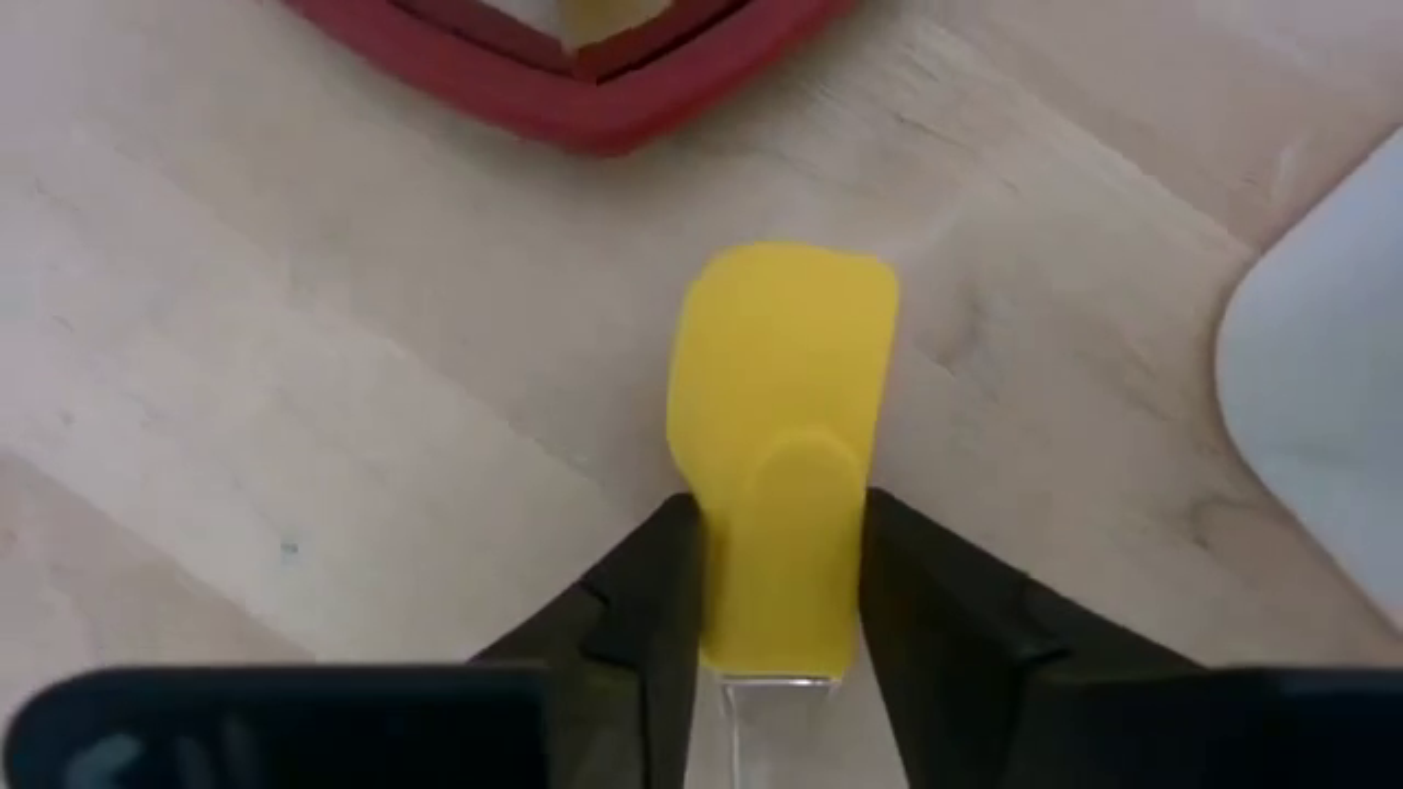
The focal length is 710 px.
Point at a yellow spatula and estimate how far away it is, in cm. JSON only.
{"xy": [785, 327], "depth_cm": 9.3}
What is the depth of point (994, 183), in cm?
11.4
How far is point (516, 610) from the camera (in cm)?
10.9
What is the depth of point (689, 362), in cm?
9.6
